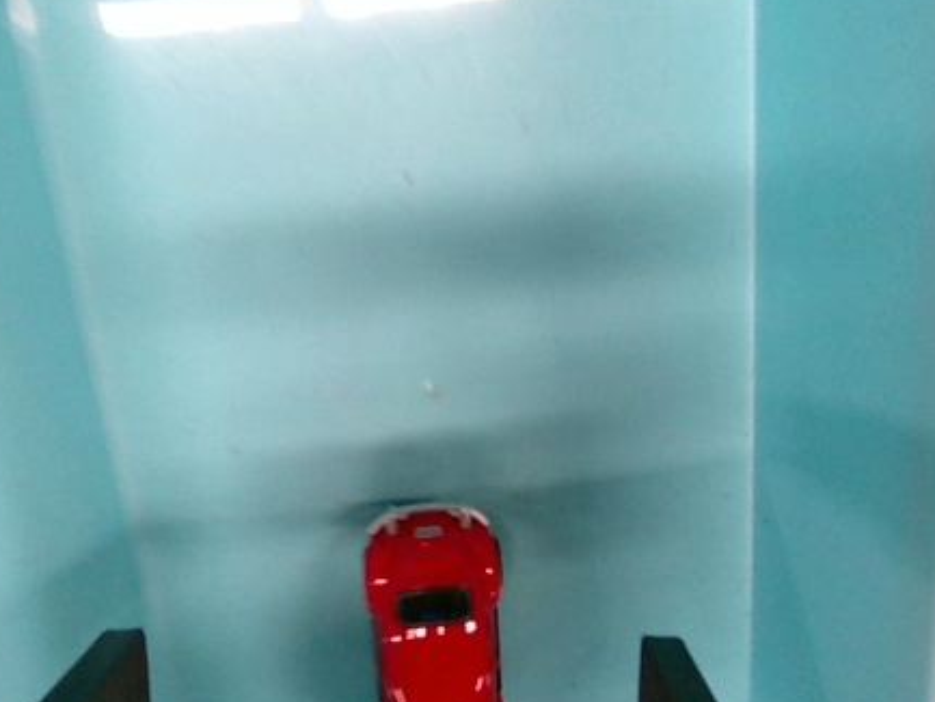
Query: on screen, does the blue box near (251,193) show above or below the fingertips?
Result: Above
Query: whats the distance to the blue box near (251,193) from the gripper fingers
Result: Approx. 154 millimetres
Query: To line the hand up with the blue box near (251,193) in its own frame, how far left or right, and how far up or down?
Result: Left: 52 millimetres, up: 98 millimetres
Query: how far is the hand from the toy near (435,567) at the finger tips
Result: Approx. 97 millimetres
